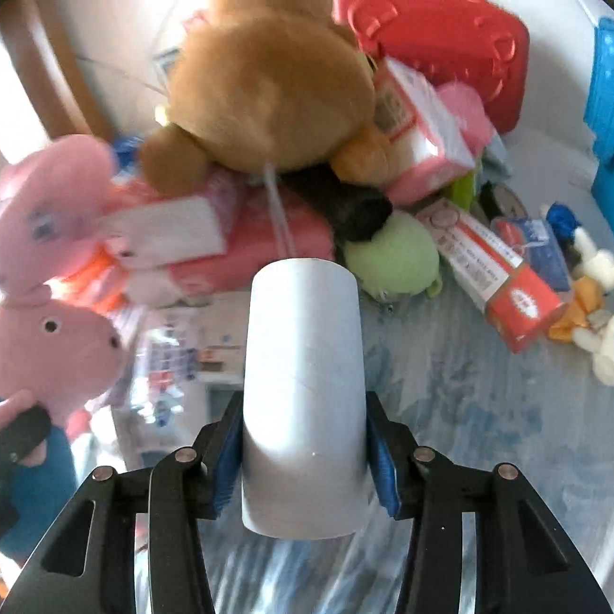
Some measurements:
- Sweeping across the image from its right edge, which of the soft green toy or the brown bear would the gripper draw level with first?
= the soft green toy
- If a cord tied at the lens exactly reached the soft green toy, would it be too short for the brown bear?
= no
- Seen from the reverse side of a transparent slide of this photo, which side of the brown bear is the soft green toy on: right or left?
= left
